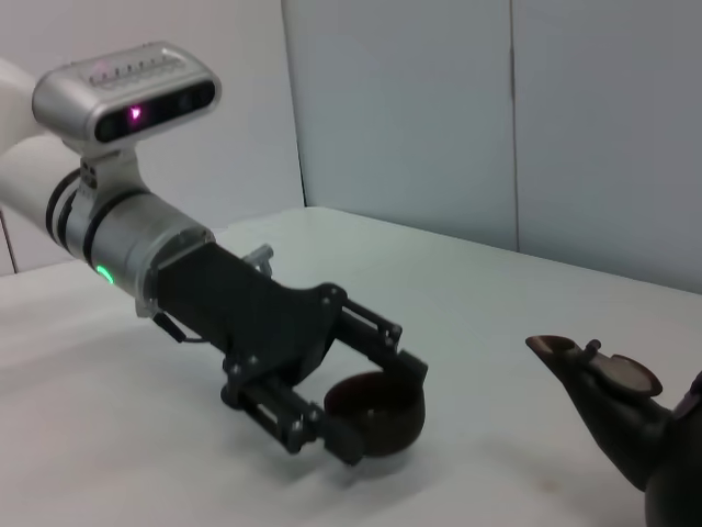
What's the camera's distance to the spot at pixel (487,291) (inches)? 23.6 inches
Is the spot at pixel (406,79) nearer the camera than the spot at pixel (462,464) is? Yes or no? no
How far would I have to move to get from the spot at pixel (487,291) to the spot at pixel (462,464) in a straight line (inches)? 10.5 inches
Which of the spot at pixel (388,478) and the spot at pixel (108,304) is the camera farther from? the spot at pixel (108,304)
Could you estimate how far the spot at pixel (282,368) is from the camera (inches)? 13.1 inches
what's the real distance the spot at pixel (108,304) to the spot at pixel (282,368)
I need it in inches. 15.1 inches
